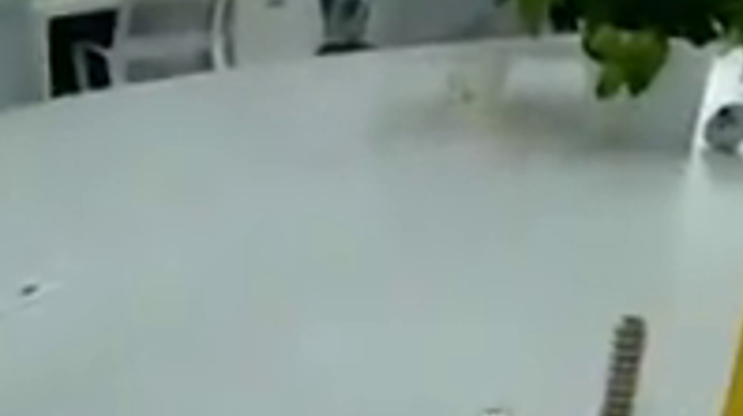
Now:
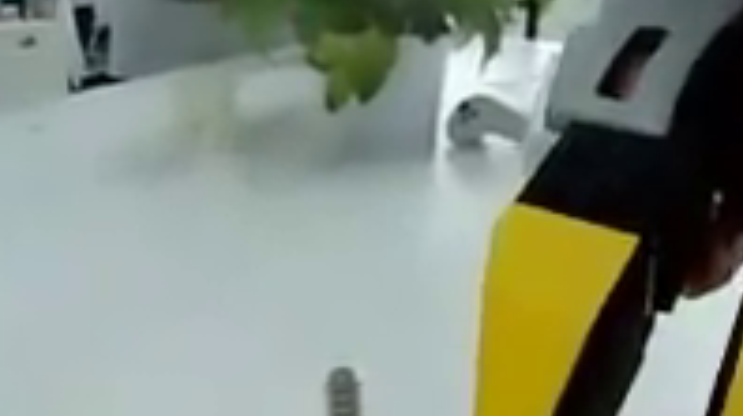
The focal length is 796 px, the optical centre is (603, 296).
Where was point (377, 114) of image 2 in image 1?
[644, 107]
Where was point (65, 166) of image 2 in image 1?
[332, 117]
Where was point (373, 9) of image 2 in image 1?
[649, 9]
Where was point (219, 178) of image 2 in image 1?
[487, 147]
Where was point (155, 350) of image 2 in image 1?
[433, 287]
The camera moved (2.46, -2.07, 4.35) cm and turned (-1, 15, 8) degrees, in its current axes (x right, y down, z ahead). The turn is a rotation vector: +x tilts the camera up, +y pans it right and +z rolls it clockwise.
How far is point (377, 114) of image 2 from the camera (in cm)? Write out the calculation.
Same point in image 1: (644, 107)
Lens distortion: too large to triangulate
Estimated depth ≈ 79.2 cm
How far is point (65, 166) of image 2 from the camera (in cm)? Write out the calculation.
Same point in image 1: (332, 117)
Lens distortion: too large to triangulate
Estimated depth ≈ 69.6 cm
